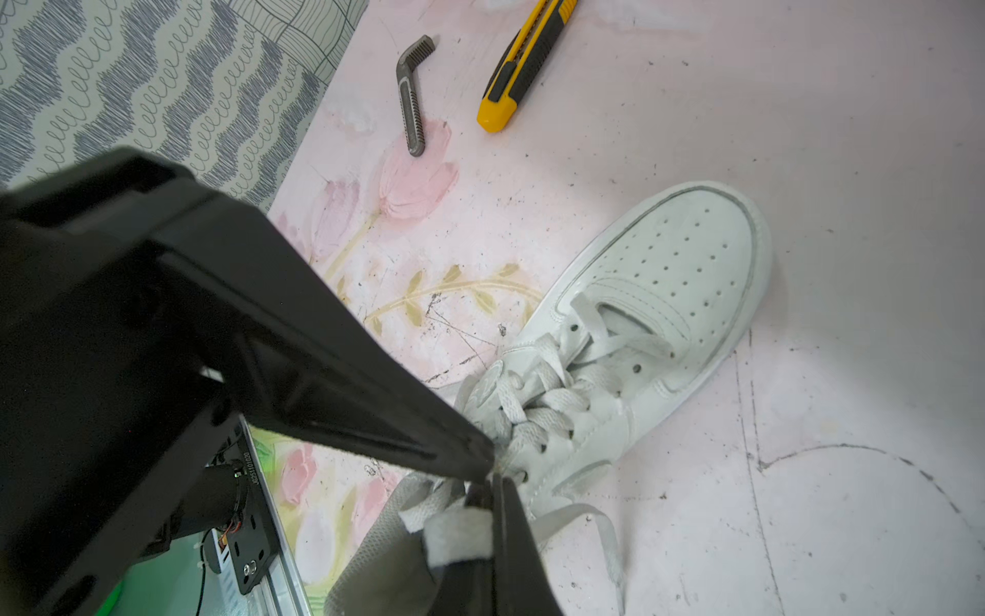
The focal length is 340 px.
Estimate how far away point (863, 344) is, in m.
0.164
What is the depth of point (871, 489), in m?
0.155
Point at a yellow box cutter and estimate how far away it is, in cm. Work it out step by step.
Position in the image: (525, 56)
Edges: (506, 51), (539, 69)
Size in pixels = sqrt((539 - 506)^2 + (69 - 51)^2) = 38 px
Real size ≈ 3.3 cm
Distance = focal length * real size / size in pixels = 340 * 3.3 / 38 = 29.5 cm
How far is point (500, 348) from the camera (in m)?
0.268
